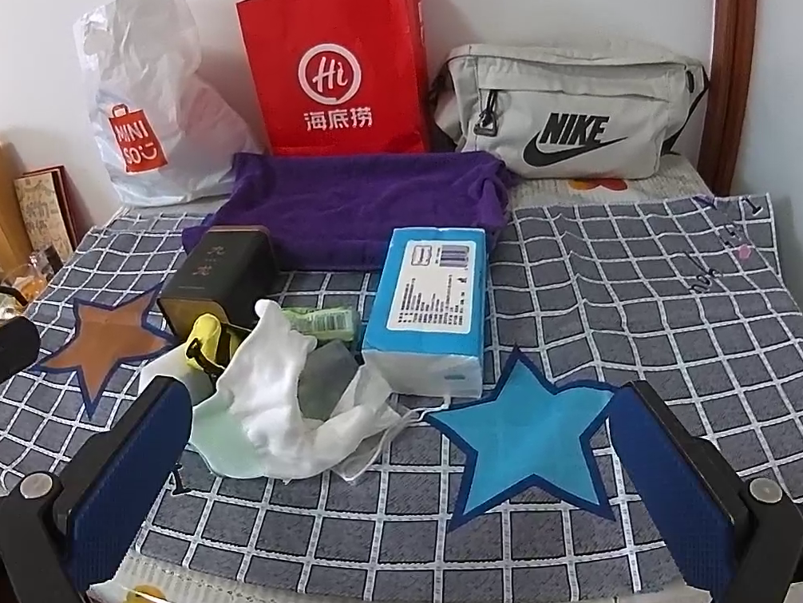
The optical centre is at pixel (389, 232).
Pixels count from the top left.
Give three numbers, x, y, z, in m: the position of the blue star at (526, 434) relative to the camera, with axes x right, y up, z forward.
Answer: [0.094, -0.145, 0.342]
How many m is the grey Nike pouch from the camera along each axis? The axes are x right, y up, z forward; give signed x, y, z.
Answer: [0.204, 0.166, 0.606]
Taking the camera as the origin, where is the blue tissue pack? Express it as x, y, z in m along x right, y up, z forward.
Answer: [0.018, -0.073, 0.369]
